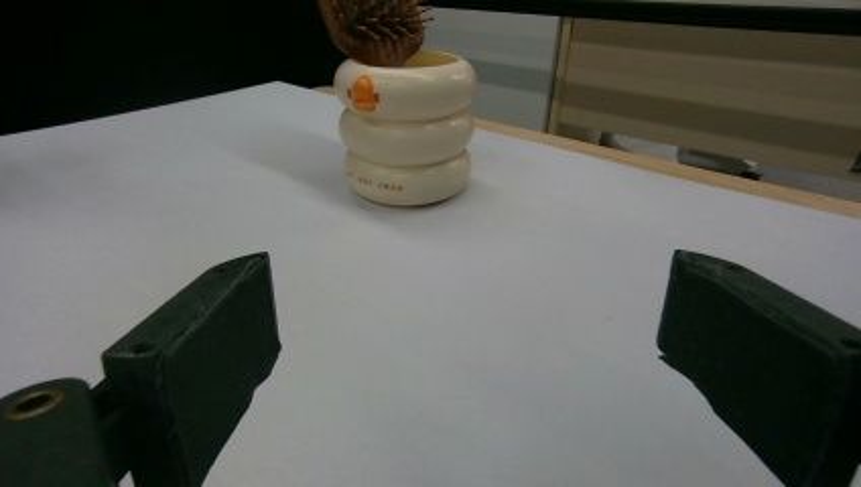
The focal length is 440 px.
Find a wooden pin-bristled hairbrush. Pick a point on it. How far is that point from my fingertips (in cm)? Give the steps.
Where the fingertips would meet: at (464, 276), depth ≈ 11.2 cm
Wooden pin-bristled hairbrush: at (374, 27), depth ≈ 30.8 cm
Forward = object depth − fingertip depth = 30.8 − 11.2 = 19.6 cm
Right of the fingertips ≈ -4.7 cm
Down from the fingertips ≈ -16.1 cm
Distance = √(forward² + right² + down²) = √(19.6² + (-4.7)² + (-16.1)²) = 25.8 cm
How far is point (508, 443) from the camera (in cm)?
17.3
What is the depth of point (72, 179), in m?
0.373
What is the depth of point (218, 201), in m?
0.343
